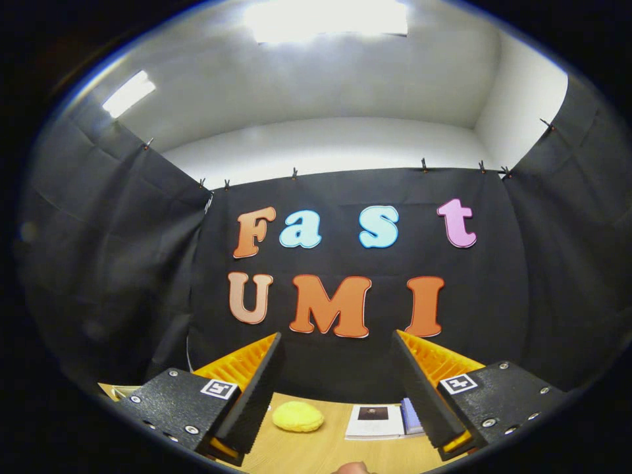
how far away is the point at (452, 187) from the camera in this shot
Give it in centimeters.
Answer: Its depth is about 90.8 cm.
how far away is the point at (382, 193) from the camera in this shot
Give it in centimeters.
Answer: I'd say 104.7 cm.
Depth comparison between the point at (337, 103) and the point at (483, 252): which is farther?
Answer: The point at (337, 103).
